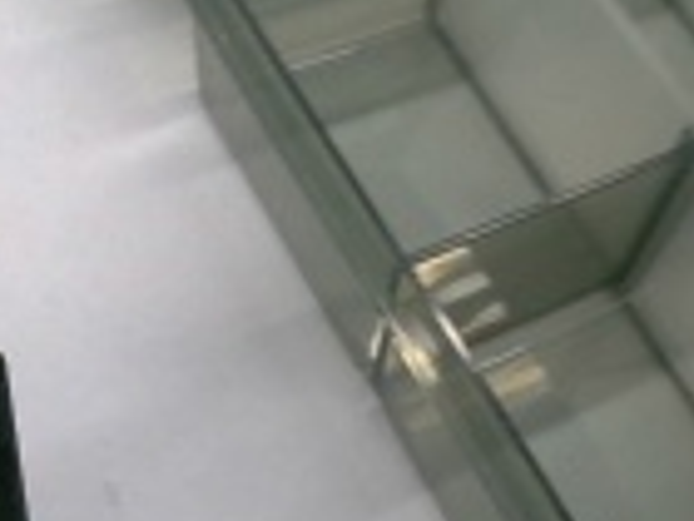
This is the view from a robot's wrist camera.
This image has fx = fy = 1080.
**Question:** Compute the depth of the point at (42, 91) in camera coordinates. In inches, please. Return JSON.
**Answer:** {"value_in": 7.5}

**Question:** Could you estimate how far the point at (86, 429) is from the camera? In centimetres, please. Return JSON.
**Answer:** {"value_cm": 16.0}

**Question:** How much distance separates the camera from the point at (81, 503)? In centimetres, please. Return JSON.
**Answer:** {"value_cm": 15.4}

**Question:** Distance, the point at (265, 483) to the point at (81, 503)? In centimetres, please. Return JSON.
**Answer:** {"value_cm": 2.5}

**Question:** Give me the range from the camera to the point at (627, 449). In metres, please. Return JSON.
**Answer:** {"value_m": 0.164}

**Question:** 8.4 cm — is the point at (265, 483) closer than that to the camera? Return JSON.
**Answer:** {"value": false}

